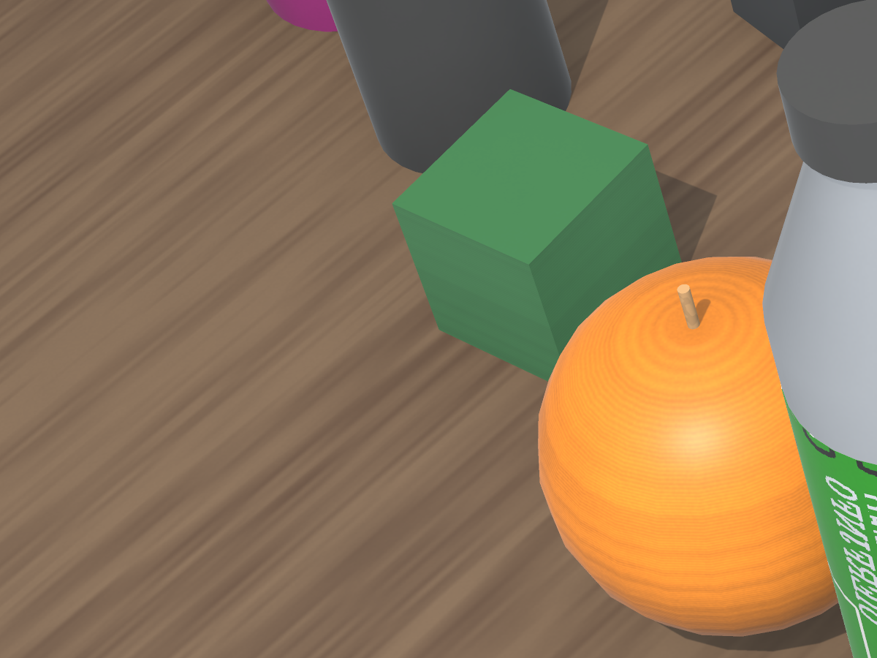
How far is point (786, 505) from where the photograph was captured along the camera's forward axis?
60.3 centimetres

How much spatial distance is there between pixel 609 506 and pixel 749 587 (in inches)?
1.24

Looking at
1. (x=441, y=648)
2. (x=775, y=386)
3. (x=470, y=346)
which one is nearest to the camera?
(x=775, y=386)

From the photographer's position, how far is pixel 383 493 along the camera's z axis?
27.76 inches

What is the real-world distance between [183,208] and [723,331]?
21.9cm

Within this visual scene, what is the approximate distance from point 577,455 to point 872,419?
0.331 feet

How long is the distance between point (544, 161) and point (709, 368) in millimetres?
111

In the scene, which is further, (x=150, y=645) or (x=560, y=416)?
(x=150, y=645)

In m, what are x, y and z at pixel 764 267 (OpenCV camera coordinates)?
(0.066, -0.012, 0.628)

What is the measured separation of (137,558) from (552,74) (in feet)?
0.529

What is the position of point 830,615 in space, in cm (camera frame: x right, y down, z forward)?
(8.1, 5.9, 64.8)

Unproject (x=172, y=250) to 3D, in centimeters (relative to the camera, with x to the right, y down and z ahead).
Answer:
(-6.7, -2.0, 78.1)

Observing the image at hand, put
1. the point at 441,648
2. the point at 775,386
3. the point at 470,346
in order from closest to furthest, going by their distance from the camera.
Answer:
the point at 775,386 → the point at 441,648 → the point at 470,346

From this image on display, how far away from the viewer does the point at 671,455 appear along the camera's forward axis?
60.4cm

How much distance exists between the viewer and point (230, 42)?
2.735 feet

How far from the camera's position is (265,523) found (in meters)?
0.708

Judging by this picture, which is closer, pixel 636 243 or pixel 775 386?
pixel 775 386

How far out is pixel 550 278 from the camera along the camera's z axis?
0.690 m

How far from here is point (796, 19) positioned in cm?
75.7

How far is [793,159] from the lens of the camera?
0.746 m

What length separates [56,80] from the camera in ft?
2.762

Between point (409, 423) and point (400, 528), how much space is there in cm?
3.2
